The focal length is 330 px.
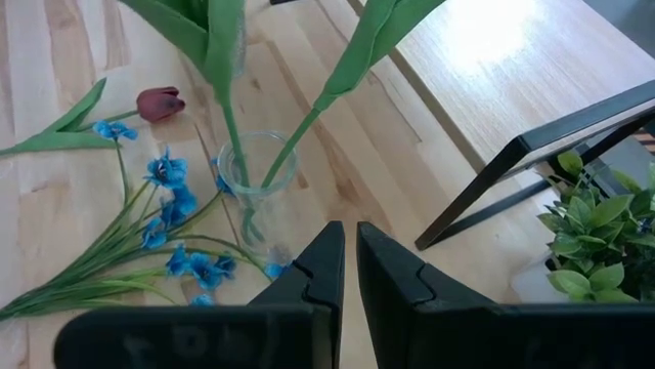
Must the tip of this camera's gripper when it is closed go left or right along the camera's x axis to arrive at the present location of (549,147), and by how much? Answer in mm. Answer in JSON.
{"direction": "right", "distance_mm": 111}

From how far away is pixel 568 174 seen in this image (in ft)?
0.87

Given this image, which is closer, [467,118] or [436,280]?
[436,280]

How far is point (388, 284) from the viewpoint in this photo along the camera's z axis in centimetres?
6.9

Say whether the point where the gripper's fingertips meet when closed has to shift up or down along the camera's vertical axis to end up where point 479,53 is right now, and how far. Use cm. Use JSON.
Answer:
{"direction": "up", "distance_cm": 11.4}

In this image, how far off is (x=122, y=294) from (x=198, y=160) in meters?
0.14

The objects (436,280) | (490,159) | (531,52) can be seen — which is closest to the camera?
(436,280)

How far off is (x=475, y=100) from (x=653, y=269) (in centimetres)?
14.9

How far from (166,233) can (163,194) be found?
45 mm

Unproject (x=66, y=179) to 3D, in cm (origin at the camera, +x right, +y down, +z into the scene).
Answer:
(-25.9, -0.1, 32.8)

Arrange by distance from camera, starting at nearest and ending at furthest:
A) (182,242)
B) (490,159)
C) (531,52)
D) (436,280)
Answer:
(436,280) < (490,159) < (531,52) < (182,242)

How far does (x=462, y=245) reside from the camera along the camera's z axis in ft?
1.08

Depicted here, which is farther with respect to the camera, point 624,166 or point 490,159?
point 624,166

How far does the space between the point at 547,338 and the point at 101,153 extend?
0.41 metres

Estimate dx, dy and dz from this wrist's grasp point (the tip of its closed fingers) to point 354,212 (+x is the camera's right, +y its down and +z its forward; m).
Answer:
(0.019, 0.013, 0.229)

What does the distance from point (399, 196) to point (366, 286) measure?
0.891 ft

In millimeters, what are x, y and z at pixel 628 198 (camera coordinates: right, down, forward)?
(186, 11, 202)

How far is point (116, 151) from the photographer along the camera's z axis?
347 millimetres

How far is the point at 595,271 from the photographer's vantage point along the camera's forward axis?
0.21 m

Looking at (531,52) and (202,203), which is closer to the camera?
(531,52)

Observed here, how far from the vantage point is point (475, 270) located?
320mm

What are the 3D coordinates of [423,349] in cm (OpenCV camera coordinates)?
(1.6, 2.7, 5.3)

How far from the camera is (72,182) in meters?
0.33

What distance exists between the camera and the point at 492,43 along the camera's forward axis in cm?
25.6

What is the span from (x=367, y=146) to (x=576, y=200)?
8.08 inches

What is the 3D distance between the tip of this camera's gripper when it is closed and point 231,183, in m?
0.10

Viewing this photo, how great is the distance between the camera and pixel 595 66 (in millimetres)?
252
